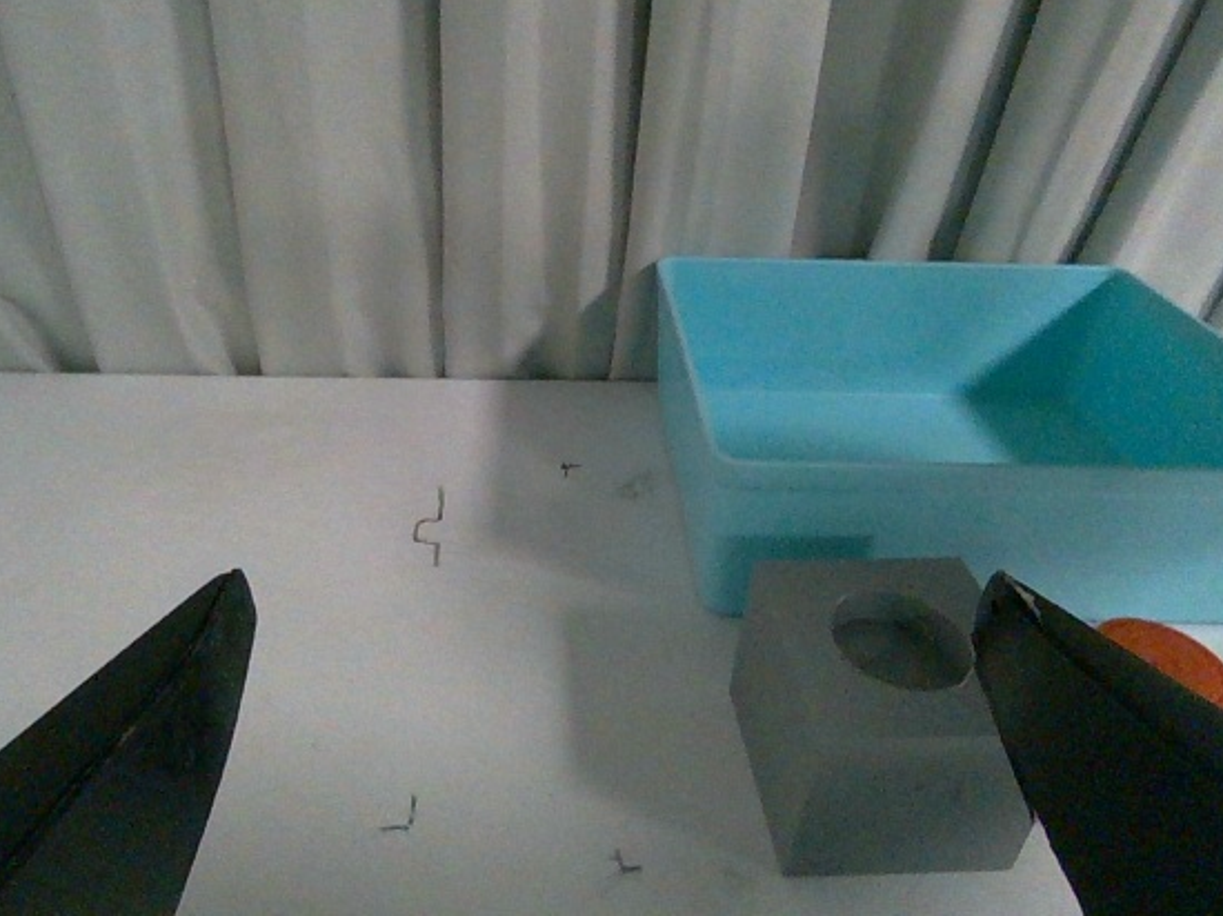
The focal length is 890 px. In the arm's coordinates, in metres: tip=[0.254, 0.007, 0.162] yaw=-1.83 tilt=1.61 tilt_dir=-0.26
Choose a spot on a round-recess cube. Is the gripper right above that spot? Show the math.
Round-recess cube: pixel (875, 752)
Spot straight below the gripper: below the image
Error right in the image ~ 0.119 m
Error up in the image ~ 0.126 m
Image right, in the arm's axes = (cos(yaw), sin(yaw)) = (cos(-1.83), sin(-1.83)) = (-0.256, -0.967)
Image up, in the arm's axes = (-sin(yaw), cos(yaw)) = (0.967, -0.256)
Move = error right * image right + error up * image up = 0.119 * (-0.256, -0.967) + 0.126 * (0.967, -0.256) = (0.091, -0.147) m
Target = tip + move = (0.254, 0.007) + (0.091, -0.147) = (0.345, -0.140) m
Length of the move = sqrt(0.091**2 + (-0.147)**2) = 0.173 m
Lined up (within 0.02 m)? 0.173 >= 0.02, so no
